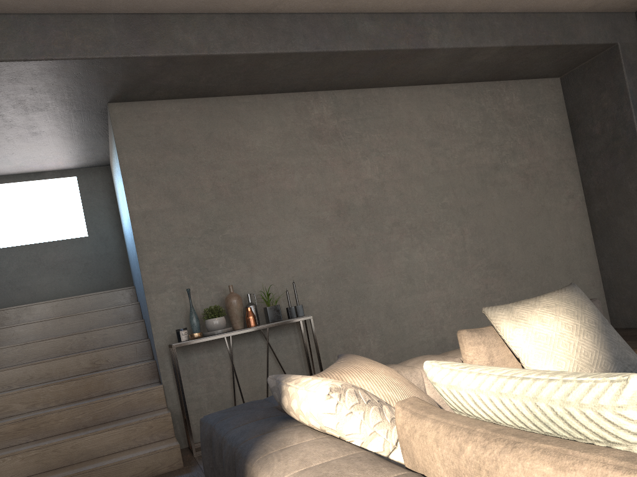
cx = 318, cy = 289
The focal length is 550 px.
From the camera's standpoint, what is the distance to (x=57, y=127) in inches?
179

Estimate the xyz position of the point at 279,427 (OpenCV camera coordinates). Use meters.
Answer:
(-0.12, 0.42, 1.66)

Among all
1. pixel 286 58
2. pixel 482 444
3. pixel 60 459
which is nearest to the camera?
pixel 482 444

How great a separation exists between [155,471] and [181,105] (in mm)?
2835

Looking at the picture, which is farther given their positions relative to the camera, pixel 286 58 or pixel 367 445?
pixel 286 58

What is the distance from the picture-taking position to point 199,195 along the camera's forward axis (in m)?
4.47

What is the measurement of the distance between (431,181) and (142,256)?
2.74 metres

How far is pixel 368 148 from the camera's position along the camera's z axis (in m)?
5.04

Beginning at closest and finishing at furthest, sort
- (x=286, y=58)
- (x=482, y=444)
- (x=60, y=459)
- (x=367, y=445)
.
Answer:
(x=482, y=444) → (x=367, y=445) → (x=60, y=459) → (x=286, y=58)

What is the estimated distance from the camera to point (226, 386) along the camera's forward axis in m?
4.42

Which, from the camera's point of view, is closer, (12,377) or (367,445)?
(367,445)

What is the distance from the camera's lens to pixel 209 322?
4157 mm

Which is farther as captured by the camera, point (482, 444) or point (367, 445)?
point (367, 445)

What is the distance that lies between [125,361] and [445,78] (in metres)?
3.92

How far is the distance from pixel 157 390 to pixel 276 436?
2.94 metres

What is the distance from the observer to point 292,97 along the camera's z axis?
190 inches

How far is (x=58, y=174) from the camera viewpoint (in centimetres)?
566

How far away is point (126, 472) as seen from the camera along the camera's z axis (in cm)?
357

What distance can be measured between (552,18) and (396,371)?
4.31 m

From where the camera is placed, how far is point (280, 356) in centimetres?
459

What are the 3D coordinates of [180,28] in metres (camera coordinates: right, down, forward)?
(-0.95, -1.79, 3.77)

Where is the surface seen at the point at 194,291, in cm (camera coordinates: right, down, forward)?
(-99, 2, 439)

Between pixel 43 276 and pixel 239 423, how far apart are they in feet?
14.8
